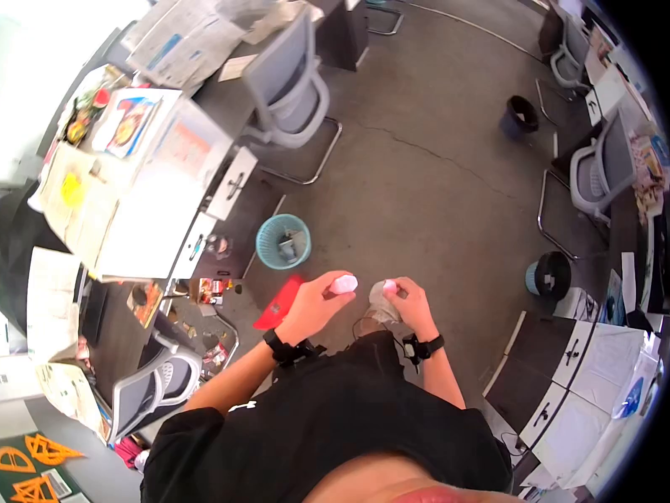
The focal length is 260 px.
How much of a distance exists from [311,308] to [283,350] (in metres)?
0.09

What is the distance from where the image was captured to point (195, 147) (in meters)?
0.69

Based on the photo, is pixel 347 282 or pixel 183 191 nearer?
pixel 347 282

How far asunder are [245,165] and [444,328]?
59.98 inches

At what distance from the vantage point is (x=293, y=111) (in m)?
1.05

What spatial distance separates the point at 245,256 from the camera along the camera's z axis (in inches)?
51.69

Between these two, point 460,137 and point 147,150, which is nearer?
point 147,150

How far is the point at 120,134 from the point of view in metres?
0.53

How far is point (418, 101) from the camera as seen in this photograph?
5.042 ft

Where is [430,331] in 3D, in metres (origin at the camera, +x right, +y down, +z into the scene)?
(0.209, 0.167, 0.502)

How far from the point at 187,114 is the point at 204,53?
599 millimetres

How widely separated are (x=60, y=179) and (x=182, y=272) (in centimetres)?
66.2

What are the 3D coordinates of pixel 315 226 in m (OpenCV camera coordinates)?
(-0.123, -0.154, 1.604)

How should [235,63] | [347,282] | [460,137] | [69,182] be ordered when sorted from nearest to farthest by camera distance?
[347,282] → [69,182] → [235,63] → [460,137]

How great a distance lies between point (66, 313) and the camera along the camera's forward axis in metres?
0.67

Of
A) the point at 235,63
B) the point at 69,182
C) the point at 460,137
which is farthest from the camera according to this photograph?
the point at 460,137

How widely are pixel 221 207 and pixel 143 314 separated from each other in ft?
1.87

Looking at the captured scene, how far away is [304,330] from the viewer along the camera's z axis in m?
0.41

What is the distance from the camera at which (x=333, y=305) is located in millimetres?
429

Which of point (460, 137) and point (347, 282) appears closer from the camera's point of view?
point (347, 282)

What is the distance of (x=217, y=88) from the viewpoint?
894 millimetres

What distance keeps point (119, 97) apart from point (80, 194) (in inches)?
17.04

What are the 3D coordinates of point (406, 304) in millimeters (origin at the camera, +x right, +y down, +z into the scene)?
(154, 111, 527)
